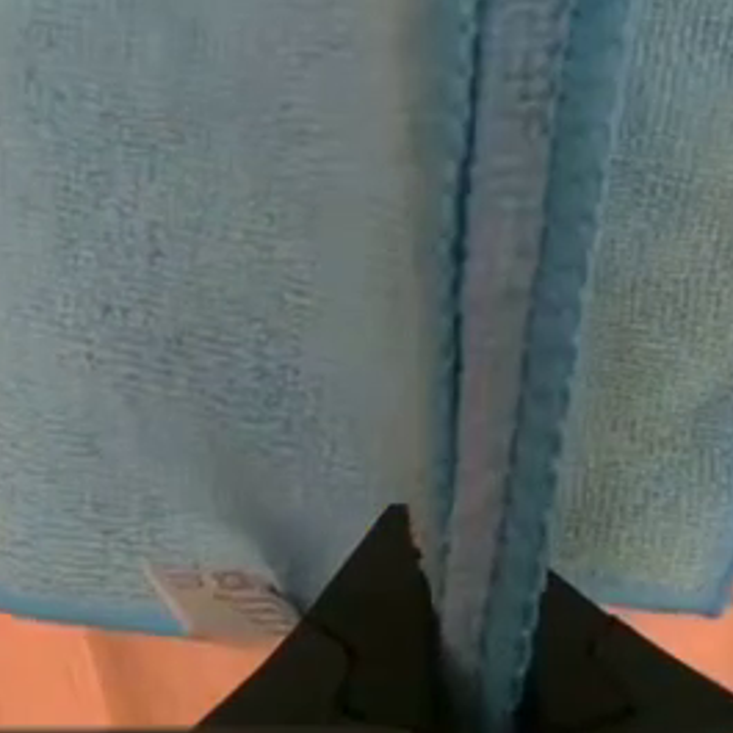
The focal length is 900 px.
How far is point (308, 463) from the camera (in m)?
0.129
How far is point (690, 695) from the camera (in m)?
0.063
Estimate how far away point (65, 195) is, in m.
0.127
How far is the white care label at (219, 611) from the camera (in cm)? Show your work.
Real span ≈ 1.1 cm
Edges: (217, 641), (224, 572)
Span in pixels = sqrt((224 - 217)^2 + (641 - 572)^2) = 69 px
Distance = focal length * real span / span in pixels = 900 * 1.1 / 69 = 14.3 cm
